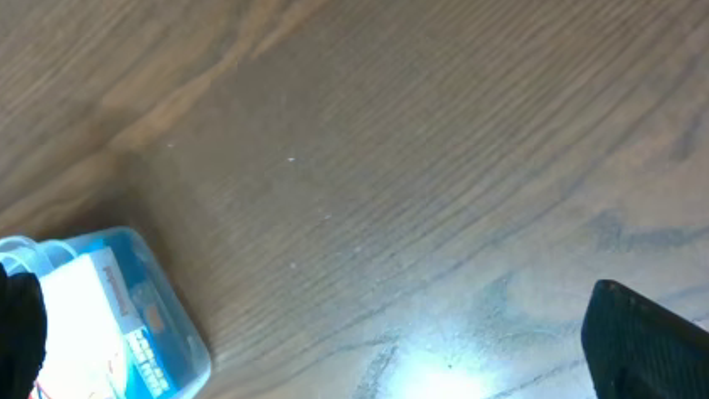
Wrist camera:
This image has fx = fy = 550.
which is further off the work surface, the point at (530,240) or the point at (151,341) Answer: The point at (151,341)
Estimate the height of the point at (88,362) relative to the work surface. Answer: 4.8 cm
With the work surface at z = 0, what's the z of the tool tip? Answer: 21.4 cm
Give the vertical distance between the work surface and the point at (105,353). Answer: 4.5 cm
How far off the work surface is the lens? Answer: 30.5 cm
